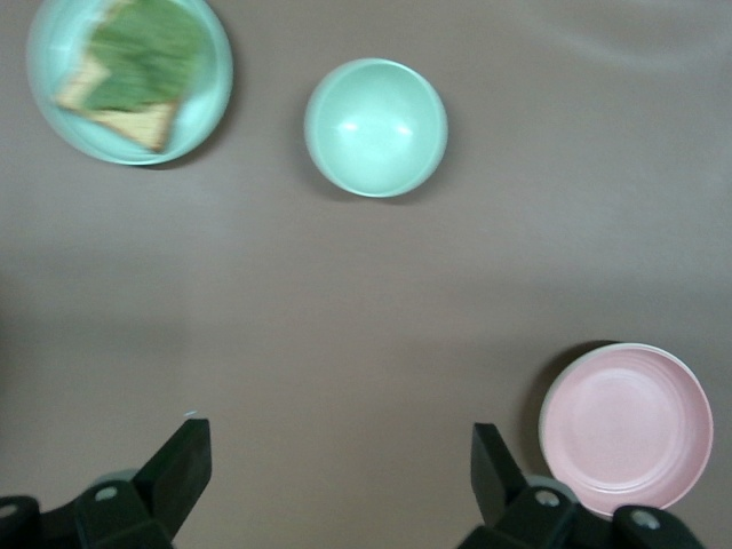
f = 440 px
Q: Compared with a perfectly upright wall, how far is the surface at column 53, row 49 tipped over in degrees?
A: 68°
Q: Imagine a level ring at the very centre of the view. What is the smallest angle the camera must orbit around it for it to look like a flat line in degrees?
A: 85°
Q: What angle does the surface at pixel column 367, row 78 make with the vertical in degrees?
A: 43°
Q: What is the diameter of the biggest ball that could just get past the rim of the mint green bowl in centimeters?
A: 12.7 centimetres
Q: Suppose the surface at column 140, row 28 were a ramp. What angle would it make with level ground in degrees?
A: 7°
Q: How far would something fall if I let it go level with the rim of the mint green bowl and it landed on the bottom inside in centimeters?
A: 4.1 centimetres
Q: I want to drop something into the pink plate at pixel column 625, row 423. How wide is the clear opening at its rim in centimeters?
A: 18.3 centimetres
